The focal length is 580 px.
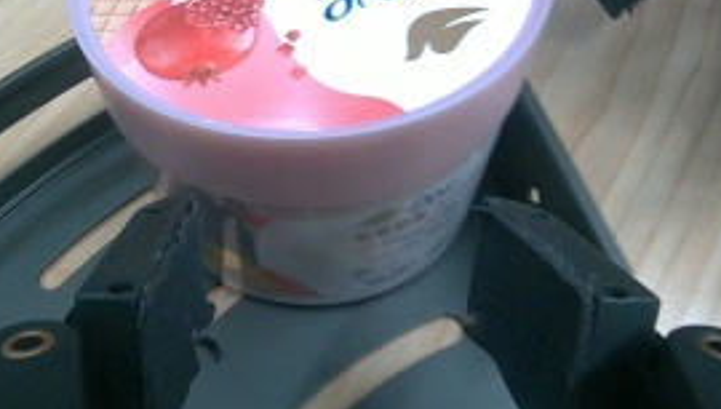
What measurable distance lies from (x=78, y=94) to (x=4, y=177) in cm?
4.3

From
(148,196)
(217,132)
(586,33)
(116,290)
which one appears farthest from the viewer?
(586,33)

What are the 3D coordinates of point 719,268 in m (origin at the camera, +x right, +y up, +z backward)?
(0.095, -0.017, -0.166)

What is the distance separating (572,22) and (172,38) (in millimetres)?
161

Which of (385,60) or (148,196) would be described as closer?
(385,60)

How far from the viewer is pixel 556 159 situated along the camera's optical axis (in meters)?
0.134

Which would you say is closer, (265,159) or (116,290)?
(116,290)

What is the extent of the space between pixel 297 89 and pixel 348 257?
4.5 cm

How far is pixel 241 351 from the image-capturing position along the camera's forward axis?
0.146 m

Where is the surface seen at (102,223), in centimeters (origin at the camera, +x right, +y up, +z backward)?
(-7.7, -0.5, -16.4)

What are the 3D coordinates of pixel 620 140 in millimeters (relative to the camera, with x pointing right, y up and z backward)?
(79, 19, -189)

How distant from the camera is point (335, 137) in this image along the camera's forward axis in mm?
96

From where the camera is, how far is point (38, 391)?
0.186 ft

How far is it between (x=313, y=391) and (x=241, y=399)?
18mm

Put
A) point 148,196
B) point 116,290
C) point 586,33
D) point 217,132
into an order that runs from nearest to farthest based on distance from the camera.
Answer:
point 116,290 → point 217,132 → point 148,196 → point 586,33

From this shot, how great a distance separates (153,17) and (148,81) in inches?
0.65

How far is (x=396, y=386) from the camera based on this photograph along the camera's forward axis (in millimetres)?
144

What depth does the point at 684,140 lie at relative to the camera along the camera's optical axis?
0.190 m

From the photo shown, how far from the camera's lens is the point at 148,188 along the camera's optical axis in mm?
172

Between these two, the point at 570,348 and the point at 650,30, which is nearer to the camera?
the point at 570,348

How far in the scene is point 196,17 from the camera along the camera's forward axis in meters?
0.108

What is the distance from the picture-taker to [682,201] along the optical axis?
0.178 meters

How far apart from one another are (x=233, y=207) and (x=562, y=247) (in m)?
0.060
